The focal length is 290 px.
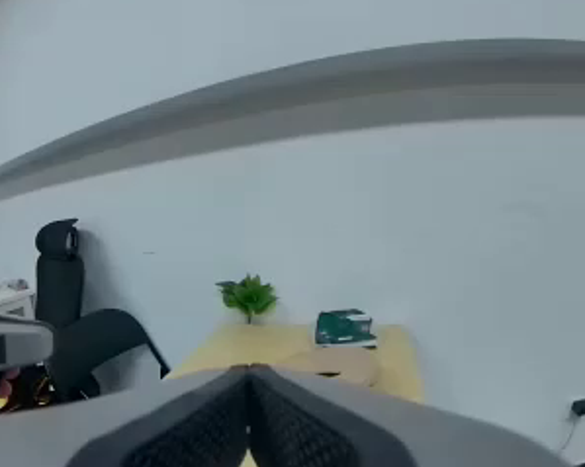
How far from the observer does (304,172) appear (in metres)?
0.91

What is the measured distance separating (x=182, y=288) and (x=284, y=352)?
0.49m

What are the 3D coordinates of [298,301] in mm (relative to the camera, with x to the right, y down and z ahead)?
(21, 225, 964)

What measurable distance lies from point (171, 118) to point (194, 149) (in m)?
0.17

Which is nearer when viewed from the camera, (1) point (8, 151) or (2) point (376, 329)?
(2) point (376, 329)

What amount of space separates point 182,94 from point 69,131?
564 millimetres

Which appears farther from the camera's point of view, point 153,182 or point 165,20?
point 153,182

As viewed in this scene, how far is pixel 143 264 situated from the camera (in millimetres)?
1111

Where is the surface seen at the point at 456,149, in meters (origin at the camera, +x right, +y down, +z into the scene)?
(0.474, -0.235, 0.792)

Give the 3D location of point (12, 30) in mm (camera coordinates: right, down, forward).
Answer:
(-1522, -1146, 1004)

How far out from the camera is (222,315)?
104.6 cm

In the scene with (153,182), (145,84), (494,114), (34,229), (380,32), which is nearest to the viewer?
(380,32)

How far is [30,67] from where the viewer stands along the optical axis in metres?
0.98

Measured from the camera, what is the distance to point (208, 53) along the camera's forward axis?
75.8 centimetres

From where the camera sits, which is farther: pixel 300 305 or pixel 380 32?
pixel 300 305

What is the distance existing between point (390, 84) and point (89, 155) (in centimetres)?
125.3

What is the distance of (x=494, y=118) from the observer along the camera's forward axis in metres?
0.75

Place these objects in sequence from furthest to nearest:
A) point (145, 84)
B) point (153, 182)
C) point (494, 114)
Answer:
point (153, 182) → point (145, 84) → point (494, 114)

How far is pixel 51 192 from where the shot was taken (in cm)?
122.8

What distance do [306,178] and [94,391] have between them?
1244mm

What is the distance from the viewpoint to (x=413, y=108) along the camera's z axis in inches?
31.64

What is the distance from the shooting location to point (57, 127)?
957 millimetres

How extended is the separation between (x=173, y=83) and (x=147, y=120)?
0.853 feet
